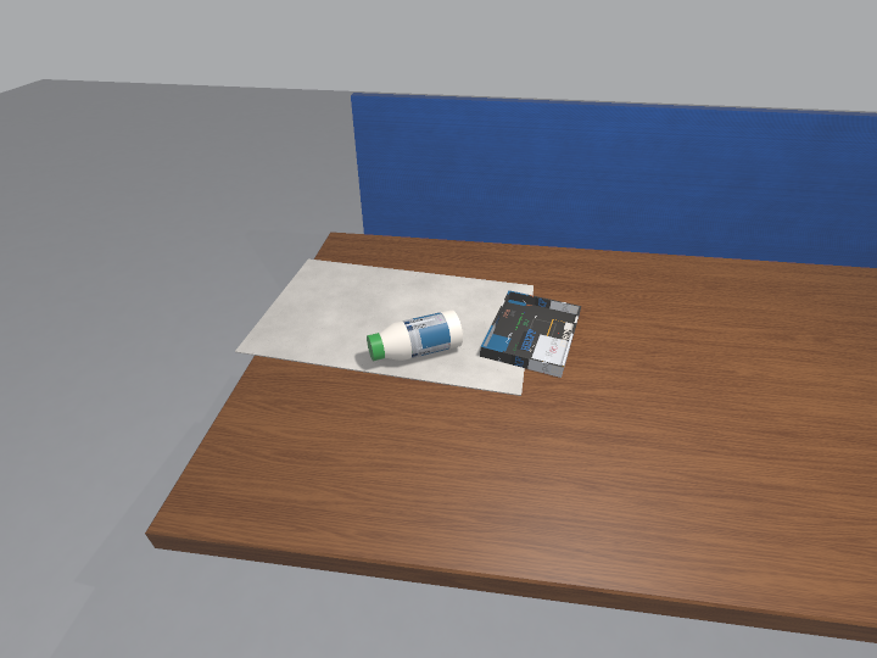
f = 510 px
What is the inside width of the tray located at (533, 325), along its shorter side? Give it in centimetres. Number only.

9.1

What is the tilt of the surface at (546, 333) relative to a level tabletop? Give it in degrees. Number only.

0

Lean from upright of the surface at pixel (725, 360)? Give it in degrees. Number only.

90

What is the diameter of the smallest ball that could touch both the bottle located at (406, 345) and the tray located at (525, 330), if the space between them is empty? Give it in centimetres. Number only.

2.1

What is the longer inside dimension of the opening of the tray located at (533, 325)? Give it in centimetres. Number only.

11.9

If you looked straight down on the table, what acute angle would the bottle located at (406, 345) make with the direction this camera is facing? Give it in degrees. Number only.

69

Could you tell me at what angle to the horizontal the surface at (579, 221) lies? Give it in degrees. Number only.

90

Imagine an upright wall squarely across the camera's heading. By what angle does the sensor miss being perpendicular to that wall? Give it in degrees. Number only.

51

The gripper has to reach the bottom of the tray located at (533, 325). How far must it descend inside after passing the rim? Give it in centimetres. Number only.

1.3

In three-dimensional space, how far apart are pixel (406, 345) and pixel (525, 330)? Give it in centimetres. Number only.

16.0

